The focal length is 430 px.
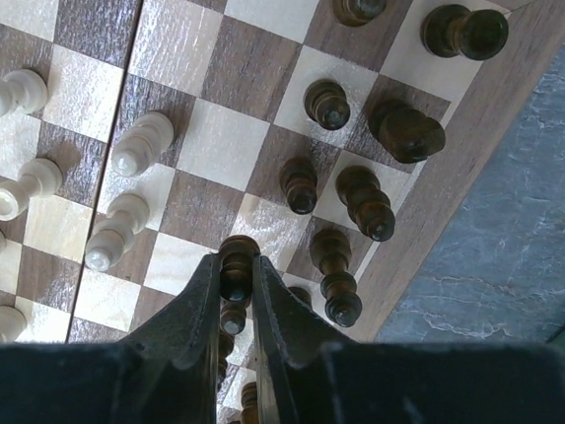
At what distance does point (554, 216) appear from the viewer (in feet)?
0.70

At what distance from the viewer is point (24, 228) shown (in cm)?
18.1

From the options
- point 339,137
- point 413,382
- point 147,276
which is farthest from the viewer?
point 147,276

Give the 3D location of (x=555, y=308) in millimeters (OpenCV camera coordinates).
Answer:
(143, 51, 236)

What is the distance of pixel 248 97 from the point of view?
6.33 inches

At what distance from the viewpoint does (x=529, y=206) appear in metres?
0.21

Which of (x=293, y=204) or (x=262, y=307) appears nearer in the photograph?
(x=262, y=307)

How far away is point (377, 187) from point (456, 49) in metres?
0.05

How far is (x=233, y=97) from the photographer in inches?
6.32

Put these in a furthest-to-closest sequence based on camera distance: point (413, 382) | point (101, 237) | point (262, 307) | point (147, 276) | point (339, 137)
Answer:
point (147, 276), point (339, 137), point (101, 237), point (262, 307), point (413, 382)

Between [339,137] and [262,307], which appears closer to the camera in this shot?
[262,307]

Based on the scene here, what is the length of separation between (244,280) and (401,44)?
0.328 ft

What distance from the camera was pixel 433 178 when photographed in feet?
0.58

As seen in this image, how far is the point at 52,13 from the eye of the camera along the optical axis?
146 millimetres

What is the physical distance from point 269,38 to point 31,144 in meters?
0.10

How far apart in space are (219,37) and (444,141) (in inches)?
3.33

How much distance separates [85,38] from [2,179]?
2.86 inches

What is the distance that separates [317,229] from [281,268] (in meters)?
0.03

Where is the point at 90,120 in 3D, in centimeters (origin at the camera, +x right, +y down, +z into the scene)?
(-7.6, -3.6, 16.2)

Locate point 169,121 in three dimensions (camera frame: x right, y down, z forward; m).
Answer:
(-0.044, -0.035, 0.162)

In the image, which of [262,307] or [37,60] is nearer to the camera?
[262,307]

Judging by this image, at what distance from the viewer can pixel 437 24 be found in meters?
0.14

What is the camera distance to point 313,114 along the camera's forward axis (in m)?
0.15
